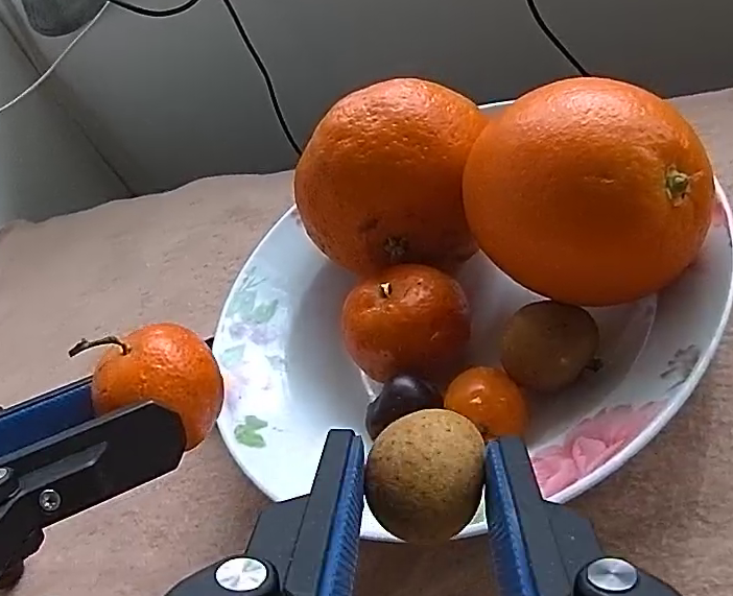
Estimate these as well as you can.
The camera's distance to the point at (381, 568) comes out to 7 inches.
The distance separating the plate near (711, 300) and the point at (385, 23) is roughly 13 inches.
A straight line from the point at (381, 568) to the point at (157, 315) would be 8 inches long.
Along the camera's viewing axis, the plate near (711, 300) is 6 inches out.
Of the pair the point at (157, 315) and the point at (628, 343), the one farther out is the point at (157, 315).
